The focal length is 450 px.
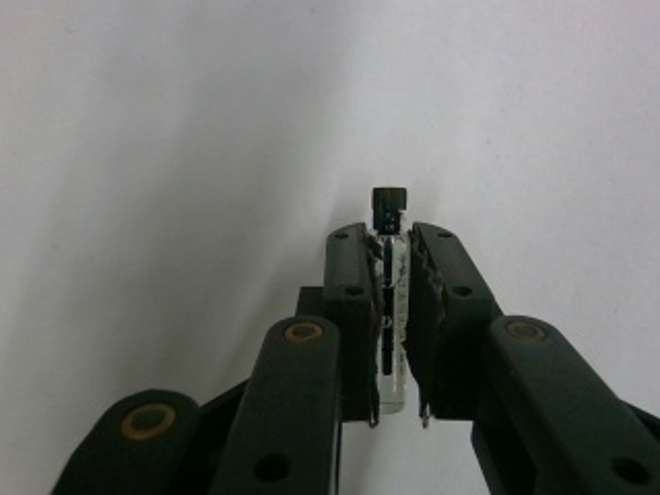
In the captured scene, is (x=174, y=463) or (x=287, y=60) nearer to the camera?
(x=174, y=463)

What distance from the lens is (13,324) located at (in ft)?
0.43

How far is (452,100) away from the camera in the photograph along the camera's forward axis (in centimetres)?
12.7

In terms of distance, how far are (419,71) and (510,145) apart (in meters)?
0.03

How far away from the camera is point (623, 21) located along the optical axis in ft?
0.41

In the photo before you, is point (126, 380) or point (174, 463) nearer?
point (174, 463)

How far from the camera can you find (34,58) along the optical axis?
134 millimetres

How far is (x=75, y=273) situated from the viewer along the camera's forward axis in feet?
0.43

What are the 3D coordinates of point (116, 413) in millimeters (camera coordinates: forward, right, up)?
(59, -28, -22)

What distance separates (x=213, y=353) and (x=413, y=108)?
0.296 ft

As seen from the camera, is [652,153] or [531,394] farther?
[652,153]

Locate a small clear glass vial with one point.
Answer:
(390, 310)

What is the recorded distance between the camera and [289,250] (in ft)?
0.42

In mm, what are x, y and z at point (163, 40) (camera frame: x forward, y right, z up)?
(132, -48, 61)

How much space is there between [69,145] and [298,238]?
0.07 metres

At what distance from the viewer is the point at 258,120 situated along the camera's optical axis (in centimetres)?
13.0

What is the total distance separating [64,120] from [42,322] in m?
0.06

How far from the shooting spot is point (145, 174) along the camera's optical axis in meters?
0.13
